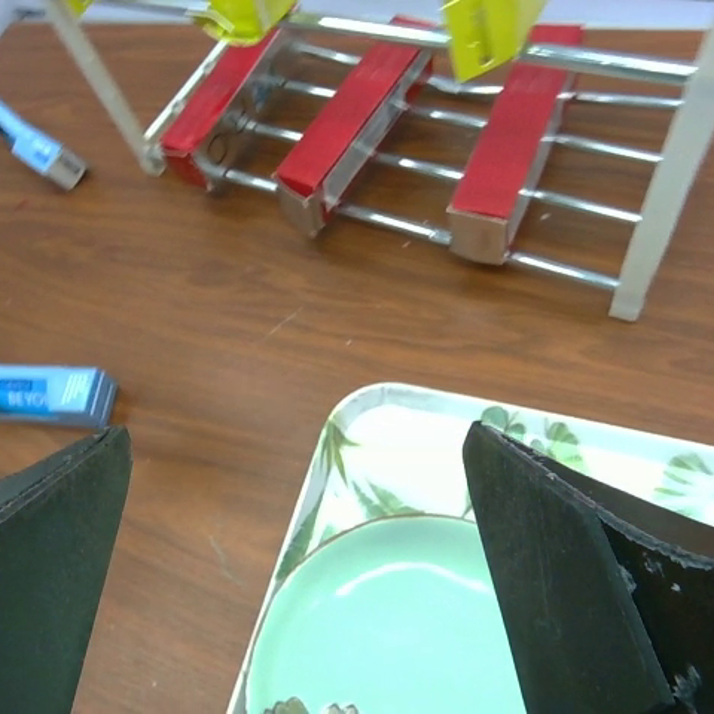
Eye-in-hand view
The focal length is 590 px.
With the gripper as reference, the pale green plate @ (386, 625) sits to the right.
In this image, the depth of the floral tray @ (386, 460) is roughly 39.5 centimetres.
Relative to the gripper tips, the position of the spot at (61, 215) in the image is higher.
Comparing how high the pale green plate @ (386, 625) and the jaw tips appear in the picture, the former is lower.
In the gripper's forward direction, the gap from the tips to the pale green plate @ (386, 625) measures 2.0 centimetres.
